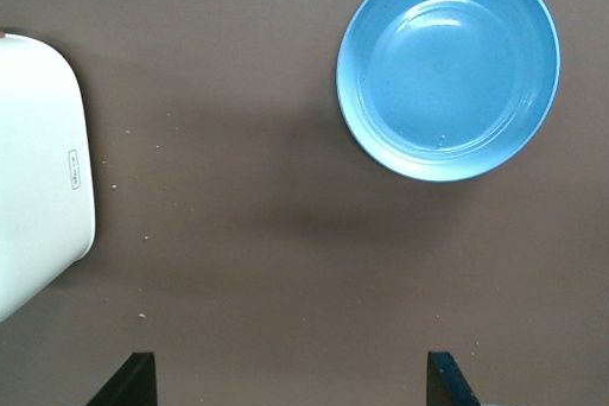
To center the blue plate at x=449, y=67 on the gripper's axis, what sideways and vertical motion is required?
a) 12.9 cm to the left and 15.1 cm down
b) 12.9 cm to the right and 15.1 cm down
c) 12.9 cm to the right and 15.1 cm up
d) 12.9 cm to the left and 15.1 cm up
c) 12.9 cm to the right and 15.1 cm up
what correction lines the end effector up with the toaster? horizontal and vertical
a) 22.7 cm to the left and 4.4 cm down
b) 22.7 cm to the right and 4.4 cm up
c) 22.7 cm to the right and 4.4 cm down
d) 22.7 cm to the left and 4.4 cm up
d) 22.7 cm to the left and 4.4 cm up
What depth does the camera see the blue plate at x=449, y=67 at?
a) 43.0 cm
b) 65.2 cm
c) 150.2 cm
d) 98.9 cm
a) 43.0 cm
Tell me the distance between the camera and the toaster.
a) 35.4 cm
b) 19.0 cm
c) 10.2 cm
a) 35.4 cm
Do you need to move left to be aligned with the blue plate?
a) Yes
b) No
b) No
